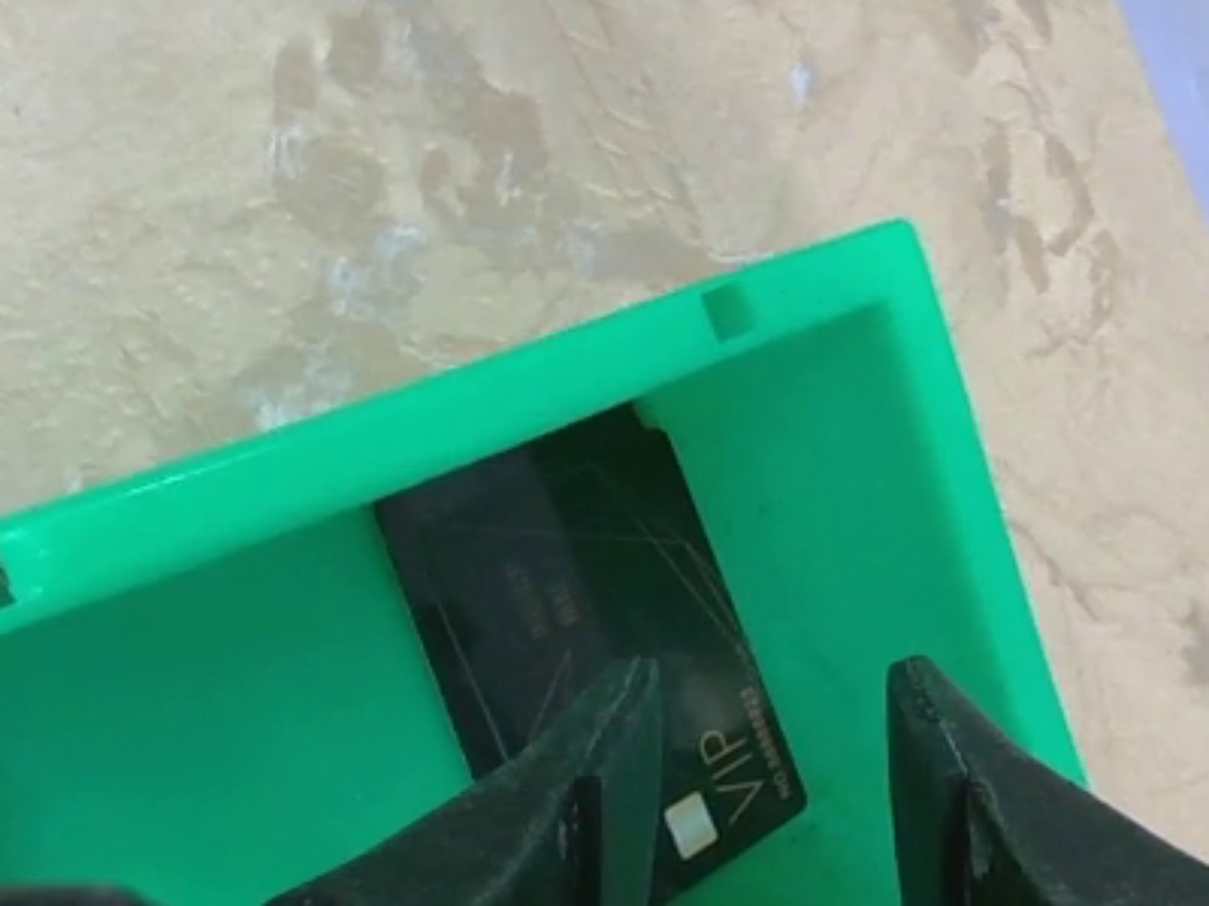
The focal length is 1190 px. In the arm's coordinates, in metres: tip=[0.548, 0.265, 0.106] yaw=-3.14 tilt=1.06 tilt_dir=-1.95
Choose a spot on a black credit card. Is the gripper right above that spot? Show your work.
Black credit card: pixel (566, 593)
Going straight down, the gripper lands at: (535, 662)
Error right in the image ≈ 0.006 m
Error up in the image ≈ 0.012 m
Image right, in the arm's axes = (cos(yaw), sin(yaw)) = (cos(-3.14), sin(-3.14)) = (-1.000, -0.002)
Image up, in the arm's axes = (-sin(yaw), cos(yaw)) = (0.002, -1.000)
Move = error right × image right + error up × image up = 0.006 × (-1.000, -0.002) + 0.012 × (0.002, -1.000) = (-0.006, -0.012) m
New position = tip + move = (0.548, 0.265) + (-0.006, -0.012) = (0.542, 0.253) m
Distance to move = √((-0.006)² + (-0.012)²) = 0.013 m
Lined up (within 0.02 m)? 0.013 < 0.02, so yes
